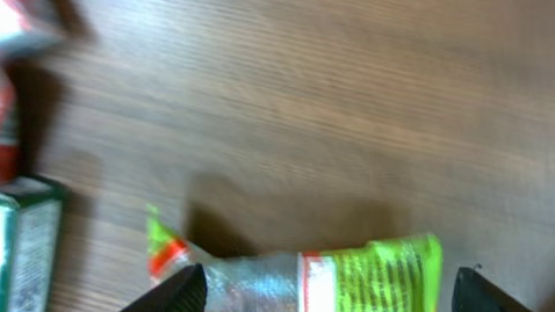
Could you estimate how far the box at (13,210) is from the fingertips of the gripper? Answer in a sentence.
The box at (13,210) is 0.182 meters away.
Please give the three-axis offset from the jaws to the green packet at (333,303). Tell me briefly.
About 0.002 meters right, 0.063 meters down and 0.052 meters forward.
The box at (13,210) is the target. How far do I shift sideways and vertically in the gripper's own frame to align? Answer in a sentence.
The alignment correction needed for the box at (13,210) in gripper coordinates is 0.158 meters left and 0.035 meters down.
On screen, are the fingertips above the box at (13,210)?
No.
